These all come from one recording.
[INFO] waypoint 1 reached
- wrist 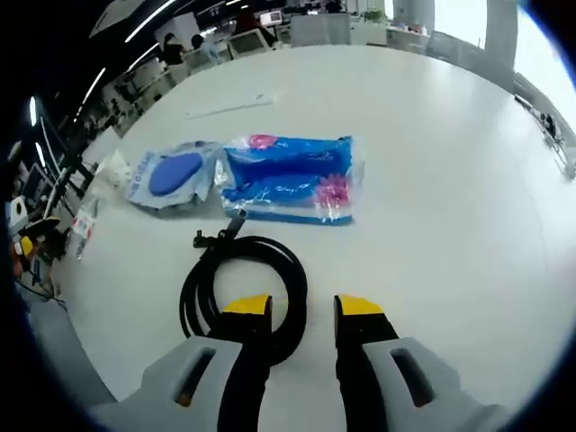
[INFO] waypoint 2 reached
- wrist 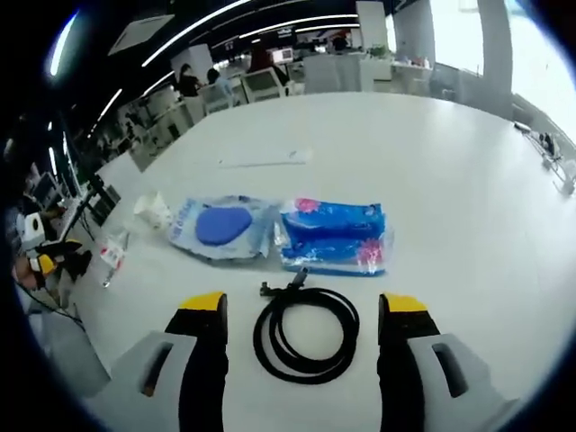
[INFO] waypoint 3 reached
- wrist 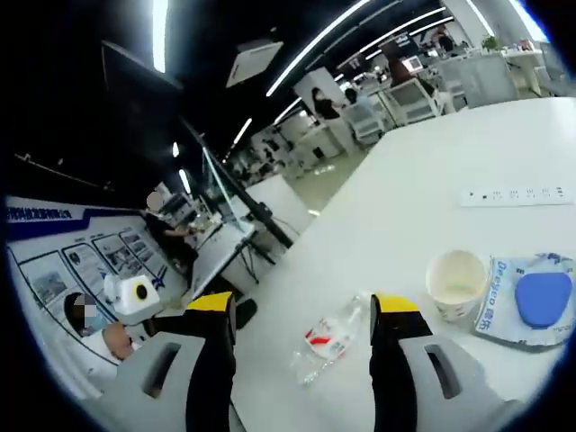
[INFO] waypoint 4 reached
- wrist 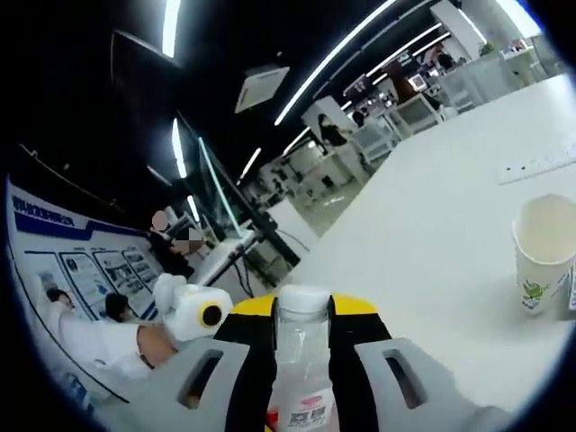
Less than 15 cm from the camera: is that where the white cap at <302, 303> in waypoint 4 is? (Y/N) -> Y.
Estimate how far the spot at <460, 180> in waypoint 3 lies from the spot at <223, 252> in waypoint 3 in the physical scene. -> 62.8 cm.
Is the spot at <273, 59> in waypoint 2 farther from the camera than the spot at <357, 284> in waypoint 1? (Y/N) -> Y.
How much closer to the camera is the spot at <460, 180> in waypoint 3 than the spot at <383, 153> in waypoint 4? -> 218.5 cm.
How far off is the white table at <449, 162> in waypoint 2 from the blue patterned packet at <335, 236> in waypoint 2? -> 32.0 cm.
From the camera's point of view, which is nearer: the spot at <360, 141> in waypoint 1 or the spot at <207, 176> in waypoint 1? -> The spot at <207, 176> in waypoint 1.
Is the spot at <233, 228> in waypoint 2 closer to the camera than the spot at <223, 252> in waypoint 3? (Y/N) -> Y.
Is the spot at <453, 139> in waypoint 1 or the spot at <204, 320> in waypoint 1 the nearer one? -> The spot at <204, 320> in waypoint 1.
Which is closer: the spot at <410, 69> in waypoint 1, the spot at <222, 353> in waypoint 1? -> The spot at <222, 353> in waypoint 1.
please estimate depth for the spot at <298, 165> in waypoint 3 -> 490.6 cm.
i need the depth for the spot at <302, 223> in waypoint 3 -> 215.0 cm.
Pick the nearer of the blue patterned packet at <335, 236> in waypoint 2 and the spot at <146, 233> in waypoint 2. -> The blue patterned packet at <335, 236> in waypoint 2.
